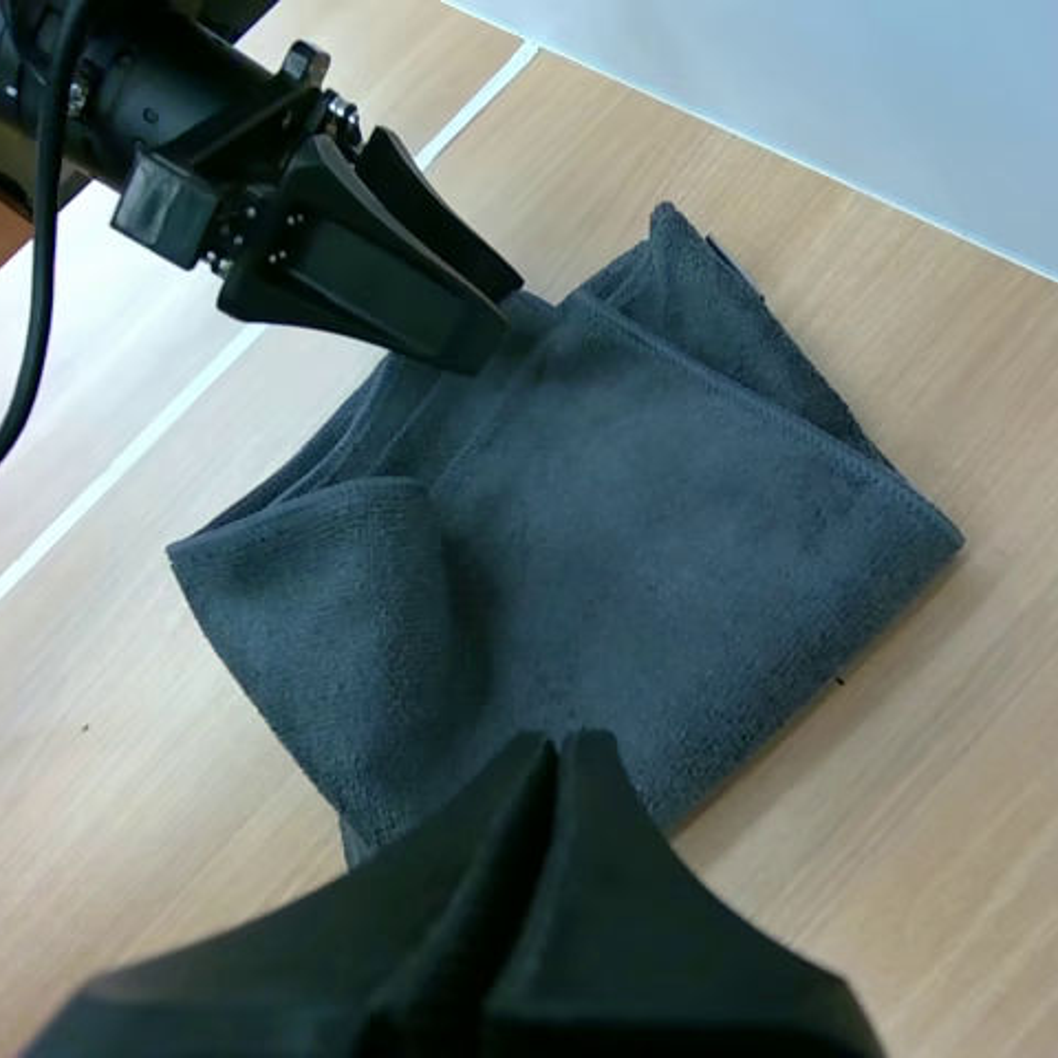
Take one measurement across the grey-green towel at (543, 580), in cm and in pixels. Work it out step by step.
Actual size ≈ 19.8 cm
Edge pixels: (311, 775), (806, 360)
Size in pixels = √((806 − 311)² + (775 − 360)²) = 646 px
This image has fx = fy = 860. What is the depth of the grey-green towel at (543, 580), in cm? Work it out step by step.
Distance from the camera = focal length × actual size / size in pixels = 860 × 19.8 / 646 = 26.4 cm
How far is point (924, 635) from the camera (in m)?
0.250
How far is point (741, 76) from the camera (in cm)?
31.7
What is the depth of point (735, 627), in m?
0.256
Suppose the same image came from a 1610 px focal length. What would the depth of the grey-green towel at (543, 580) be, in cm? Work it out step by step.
Distance from the camera = focal length × actual size / size in pixels = 1610 × 19.8 / 646 = 49.3 cm
